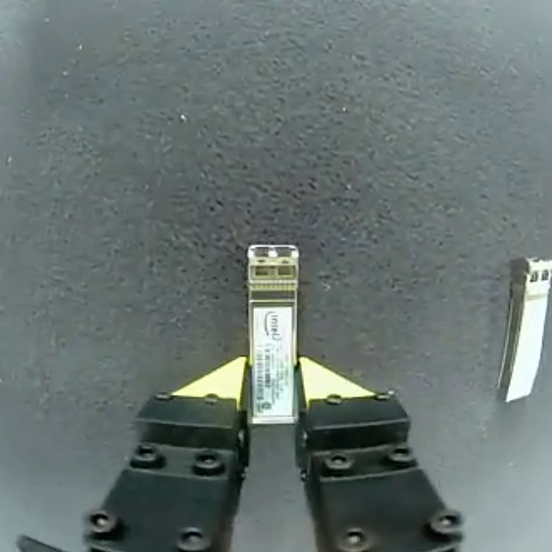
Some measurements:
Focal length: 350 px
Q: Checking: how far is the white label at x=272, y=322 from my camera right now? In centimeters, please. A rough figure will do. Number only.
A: 10
